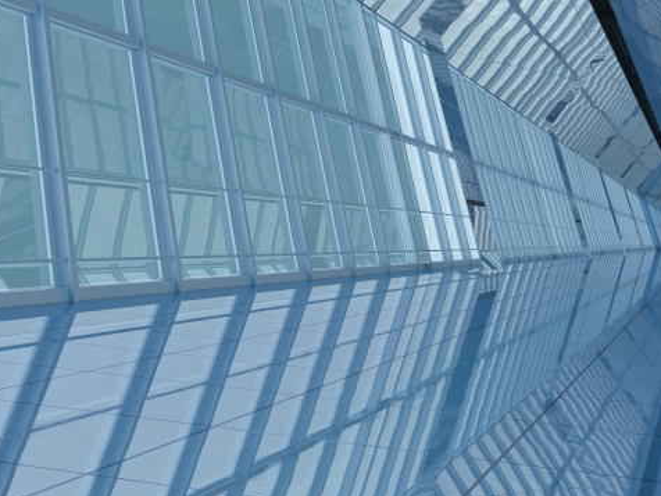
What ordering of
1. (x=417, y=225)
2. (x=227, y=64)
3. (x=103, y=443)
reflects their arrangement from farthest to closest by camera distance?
(x=417, y=225)
(x=227, y=64)
(x=103, y=443)

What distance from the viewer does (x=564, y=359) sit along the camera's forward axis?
7995 mm

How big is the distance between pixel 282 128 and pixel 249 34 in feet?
64.8

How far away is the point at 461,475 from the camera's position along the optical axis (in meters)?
4.16

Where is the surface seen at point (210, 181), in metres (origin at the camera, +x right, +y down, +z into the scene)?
(-3.17, -1.68, 32.71)

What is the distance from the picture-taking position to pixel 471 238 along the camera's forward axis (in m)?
21.5

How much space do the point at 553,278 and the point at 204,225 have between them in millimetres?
12987

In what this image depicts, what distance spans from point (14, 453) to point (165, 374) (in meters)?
2.01

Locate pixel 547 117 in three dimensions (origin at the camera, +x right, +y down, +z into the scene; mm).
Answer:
(7060, -3982, 39425)

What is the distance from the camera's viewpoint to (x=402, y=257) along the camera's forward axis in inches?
1446

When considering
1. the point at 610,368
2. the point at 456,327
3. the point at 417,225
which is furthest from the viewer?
the point at 417,225

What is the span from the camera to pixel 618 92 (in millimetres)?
25731

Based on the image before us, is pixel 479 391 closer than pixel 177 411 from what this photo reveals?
No

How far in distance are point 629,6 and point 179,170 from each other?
1946 centimetres

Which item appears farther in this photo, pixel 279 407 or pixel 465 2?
pixel 465 2

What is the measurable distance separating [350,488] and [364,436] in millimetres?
869

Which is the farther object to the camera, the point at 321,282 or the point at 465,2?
the point at 465,2

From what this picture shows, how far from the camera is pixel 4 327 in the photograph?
7577 mm

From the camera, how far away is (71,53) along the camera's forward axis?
36574mm

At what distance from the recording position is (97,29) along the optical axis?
10.9 metres

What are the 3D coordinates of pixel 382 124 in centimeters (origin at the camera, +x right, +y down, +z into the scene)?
(91, -205, 2141)

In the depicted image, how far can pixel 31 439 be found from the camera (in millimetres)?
4246

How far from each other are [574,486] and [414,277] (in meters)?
14.2
